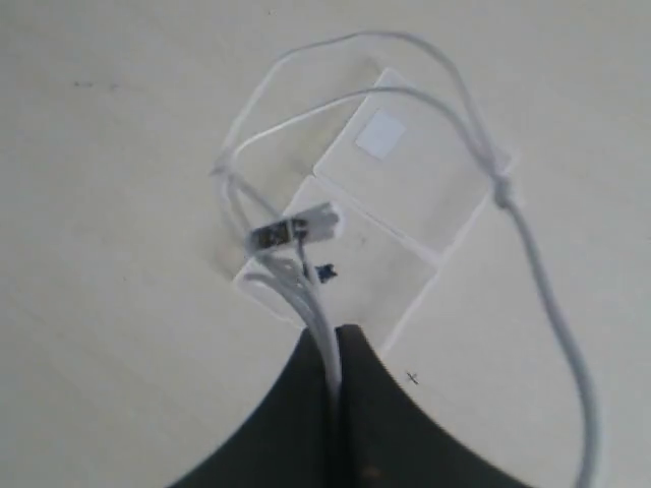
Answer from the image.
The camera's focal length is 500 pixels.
### Estimate the real-world distance between point (246, 319) and the case at (407, 193). Tell me briefly.
I'd say 143 millimeters.

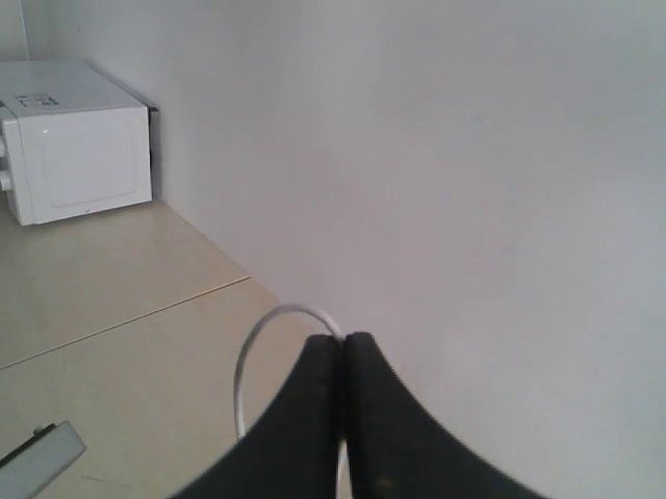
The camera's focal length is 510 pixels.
### Estimate the real-world distance between the white microwave-like box at (73, 140) and point (558, 188). Tell me briefly.
I'd say 970 millimeters.

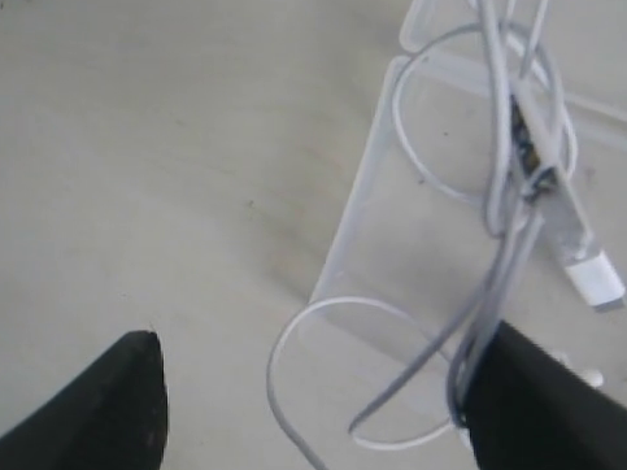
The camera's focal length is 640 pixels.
### Estimate the real-world distance between the case at (396, 181) and the white plug at (593, 282). Tell me briefly.
I'd say 60 millimeters.

